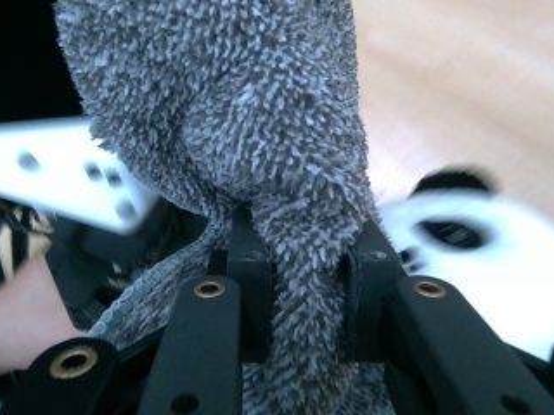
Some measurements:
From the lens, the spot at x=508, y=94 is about 0.273 meters away.
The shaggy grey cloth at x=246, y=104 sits 0.079 meters from the camera.
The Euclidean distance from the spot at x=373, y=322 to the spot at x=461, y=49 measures 0.298 meters.
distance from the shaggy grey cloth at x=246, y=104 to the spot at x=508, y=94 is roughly 0.266 meters
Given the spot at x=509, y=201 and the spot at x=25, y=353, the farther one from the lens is the spot at x=509, y=201.
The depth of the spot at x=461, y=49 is 0.302 meters.
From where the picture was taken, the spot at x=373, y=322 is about 0.077 meters away.
